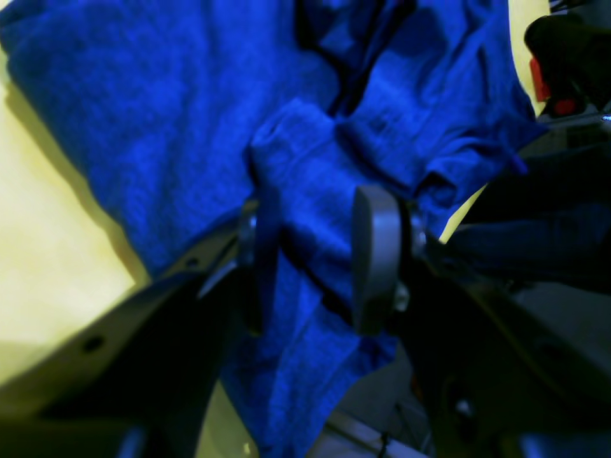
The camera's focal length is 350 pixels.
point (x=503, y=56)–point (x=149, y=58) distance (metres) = 0.361
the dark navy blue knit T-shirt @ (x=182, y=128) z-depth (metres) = 0.120
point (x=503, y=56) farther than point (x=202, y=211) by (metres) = 0.213
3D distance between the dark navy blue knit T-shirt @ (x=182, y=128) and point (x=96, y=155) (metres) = 0.028
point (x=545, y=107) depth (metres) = 0.431
